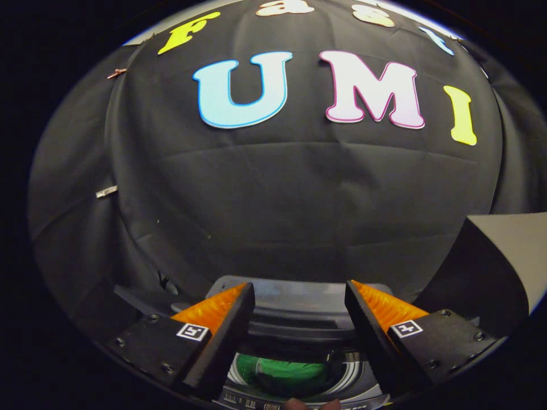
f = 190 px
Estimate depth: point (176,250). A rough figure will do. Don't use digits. Fifty-six centimetres.
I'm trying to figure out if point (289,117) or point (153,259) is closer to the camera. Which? Point (289,117).
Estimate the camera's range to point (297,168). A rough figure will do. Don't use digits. Forty-two centimetres.
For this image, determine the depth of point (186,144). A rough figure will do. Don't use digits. Forty-three centimetres.
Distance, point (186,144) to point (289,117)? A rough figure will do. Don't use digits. Twenty-seven centimetres.
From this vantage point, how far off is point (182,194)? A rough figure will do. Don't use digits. Forty-eight centimetres.
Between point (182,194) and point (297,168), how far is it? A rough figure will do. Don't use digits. Thirty-two centimetres.
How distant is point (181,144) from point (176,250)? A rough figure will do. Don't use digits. Thirty-eight centimetres.
